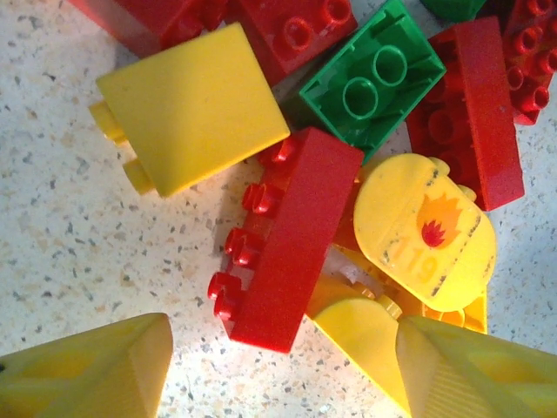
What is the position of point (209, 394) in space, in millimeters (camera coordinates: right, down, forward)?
(-25, 68, 124)

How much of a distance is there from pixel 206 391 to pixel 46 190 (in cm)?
8.8

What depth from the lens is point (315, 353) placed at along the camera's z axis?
5.36 inches

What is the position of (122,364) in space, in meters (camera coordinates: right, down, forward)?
(-0.031, 0.031, 0.068)

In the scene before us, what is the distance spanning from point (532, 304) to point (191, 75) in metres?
0.196

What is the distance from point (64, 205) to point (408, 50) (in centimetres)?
12.3

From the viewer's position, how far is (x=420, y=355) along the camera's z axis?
0.257ft

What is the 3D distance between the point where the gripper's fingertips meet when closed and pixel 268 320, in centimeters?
0.5

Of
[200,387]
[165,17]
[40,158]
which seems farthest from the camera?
[200,387]

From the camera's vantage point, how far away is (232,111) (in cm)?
8.6

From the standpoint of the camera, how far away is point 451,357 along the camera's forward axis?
66mm

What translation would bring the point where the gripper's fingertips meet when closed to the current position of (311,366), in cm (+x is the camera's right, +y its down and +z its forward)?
(1.2, 2.9, 4.3)

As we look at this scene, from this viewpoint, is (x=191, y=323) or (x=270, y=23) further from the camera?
(x=191, y=323)

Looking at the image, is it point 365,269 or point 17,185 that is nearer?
point 17,185

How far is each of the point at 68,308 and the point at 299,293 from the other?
7.4 centimetres

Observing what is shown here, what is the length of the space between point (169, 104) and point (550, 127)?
0.606 ft

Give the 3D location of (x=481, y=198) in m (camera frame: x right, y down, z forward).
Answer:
(0.072, -0.003, 0.118)

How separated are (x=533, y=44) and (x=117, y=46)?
0.151 metres

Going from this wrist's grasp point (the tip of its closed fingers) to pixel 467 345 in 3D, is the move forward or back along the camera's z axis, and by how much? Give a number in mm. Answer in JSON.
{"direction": "back", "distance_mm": 22}

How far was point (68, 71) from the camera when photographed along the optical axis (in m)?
0.102

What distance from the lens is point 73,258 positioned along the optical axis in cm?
10.6

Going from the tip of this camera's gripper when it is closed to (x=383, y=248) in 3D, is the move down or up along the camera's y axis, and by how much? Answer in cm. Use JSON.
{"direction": "up", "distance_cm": 2.2}

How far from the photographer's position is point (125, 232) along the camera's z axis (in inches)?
4.35

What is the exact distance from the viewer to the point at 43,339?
105mm

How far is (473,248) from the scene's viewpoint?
0.381ft

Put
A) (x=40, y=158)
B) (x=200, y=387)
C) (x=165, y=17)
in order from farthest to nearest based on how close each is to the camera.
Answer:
(x=200, y=387), (x=40, y=158), (x=165, y=17)

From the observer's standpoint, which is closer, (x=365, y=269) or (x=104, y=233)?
(x=104, y=233)
